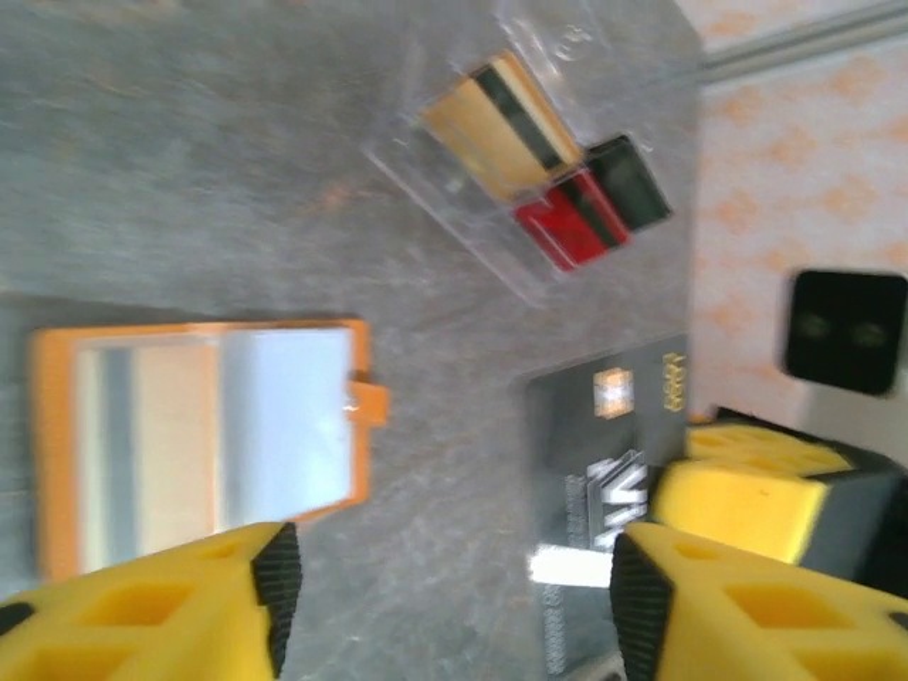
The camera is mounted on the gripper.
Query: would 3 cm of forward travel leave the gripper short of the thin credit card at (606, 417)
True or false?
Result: true
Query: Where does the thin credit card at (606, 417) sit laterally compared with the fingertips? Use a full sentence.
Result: Compared with the fingertips, the thin credit card at (606, 417) sits off to the side by 37 mm to the right.
